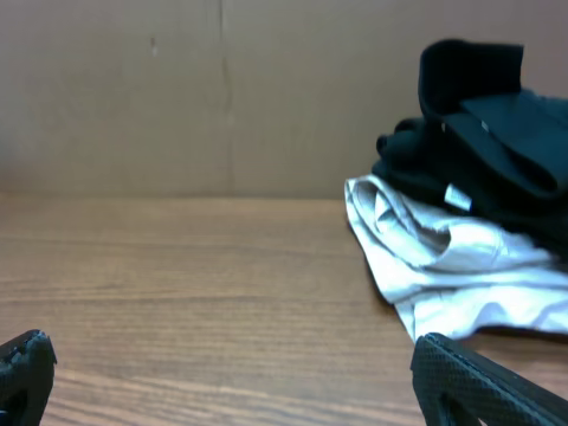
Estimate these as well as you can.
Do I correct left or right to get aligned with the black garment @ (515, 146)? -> right
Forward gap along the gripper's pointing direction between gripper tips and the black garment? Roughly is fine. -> approx. 228 mm
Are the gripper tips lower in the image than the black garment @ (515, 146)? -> yes
